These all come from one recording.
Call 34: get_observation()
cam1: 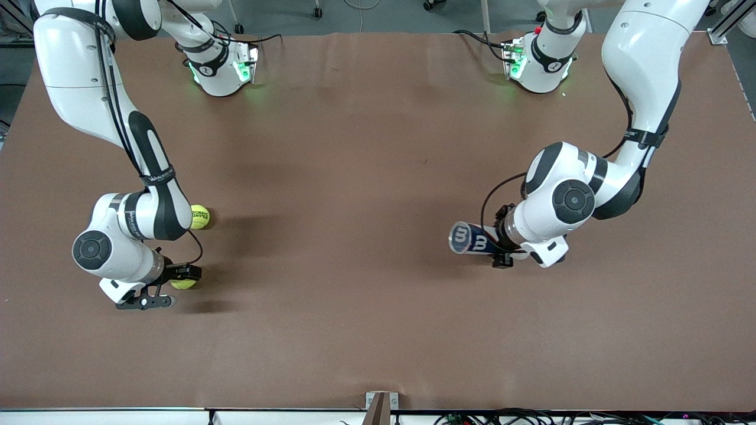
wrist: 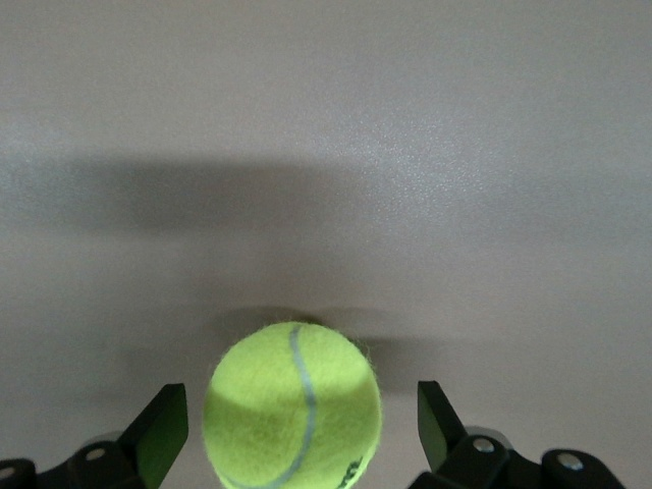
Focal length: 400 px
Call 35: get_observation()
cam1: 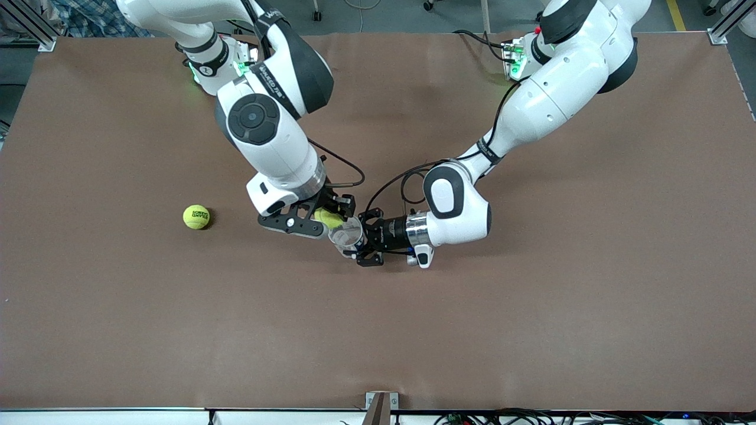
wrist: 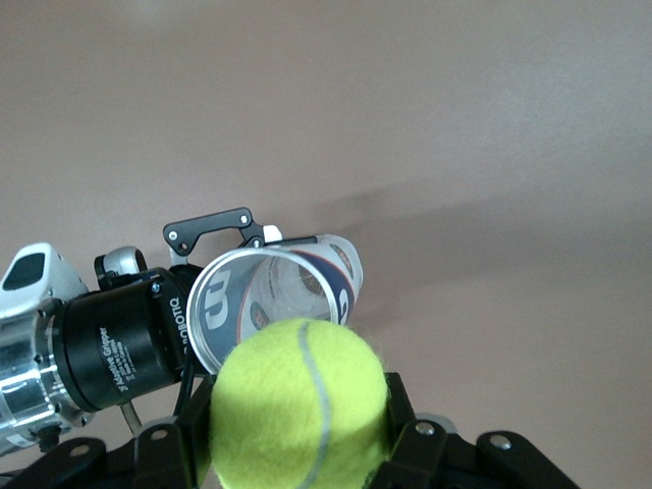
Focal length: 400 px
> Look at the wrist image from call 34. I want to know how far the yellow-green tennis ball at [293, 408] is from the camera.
13.2 centimeters.
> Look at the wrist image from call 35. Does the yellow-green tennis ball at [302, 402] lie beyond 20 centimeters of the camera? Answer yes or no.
No.
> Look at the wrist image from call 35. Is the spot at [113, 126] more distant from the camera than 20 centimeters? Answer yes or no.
Yes.
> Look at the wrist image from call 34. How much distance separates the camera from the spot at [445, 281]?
18.1 centimeters.
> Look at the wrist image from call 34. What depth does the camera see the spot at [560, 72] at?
16.9 centimeters.
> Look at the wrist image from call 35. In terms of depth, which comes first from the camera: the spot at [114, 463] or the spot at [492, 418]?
The spot at [114, 463].
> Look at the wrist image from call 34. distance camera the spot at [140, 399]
18.3 centimeters.
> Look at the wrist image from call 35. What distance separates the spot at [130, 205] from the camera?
45.3 centimeters.
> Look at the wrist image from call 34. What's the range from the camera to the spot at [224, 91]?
16.3 centimeters.
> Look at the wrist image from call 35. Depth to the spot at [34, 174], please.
46.5 centimeters.
